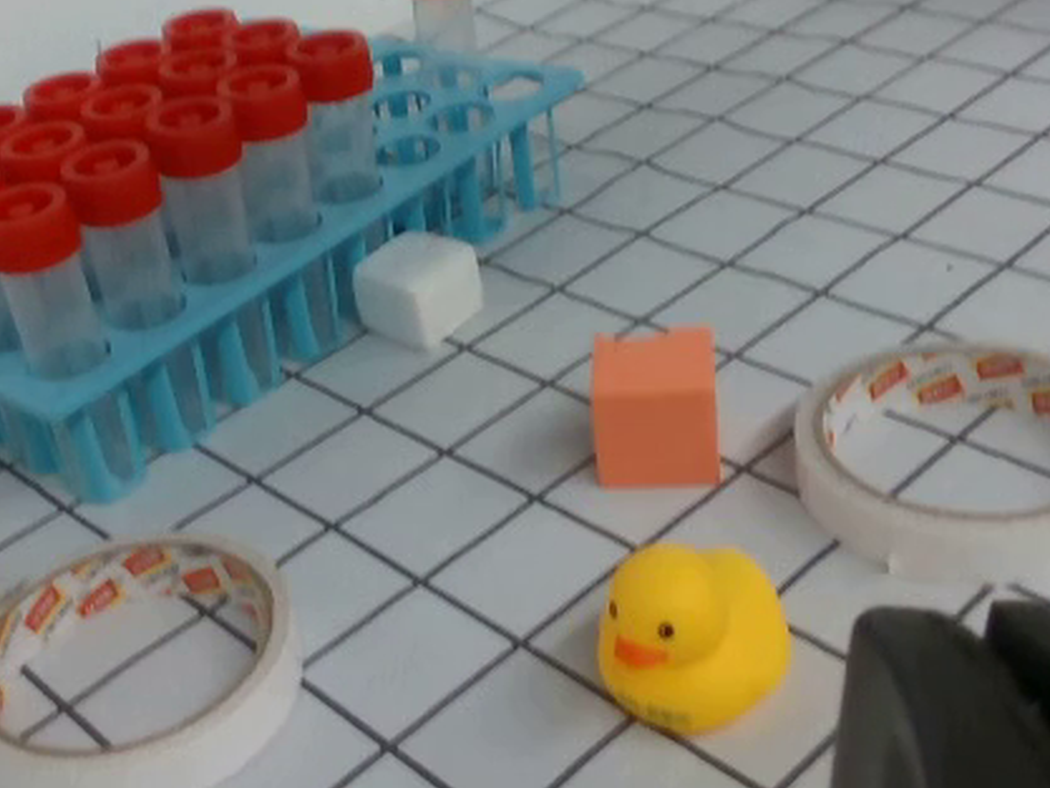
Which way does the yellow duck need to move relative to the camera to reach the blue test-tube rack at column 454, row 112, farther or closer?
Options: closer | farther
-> farther
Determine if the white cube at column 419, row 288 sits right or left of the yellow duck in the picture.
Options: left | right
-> left
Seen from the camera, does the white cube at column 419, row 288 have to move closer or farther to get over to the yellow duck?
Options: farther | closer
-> closer
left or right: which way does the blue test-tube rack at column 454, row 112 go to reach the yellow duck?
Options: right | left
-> right
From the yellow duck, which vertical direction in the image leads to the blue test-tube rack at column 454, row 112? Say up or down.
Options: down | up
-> up
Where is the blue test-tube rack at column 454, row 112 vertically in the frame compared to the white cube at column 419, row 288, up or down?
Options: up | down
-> up
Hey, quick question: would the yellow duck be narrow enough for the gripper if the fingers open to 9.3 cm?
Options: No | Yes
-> Yes
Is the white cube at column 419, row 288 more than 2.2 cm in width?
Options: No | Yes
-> Yes
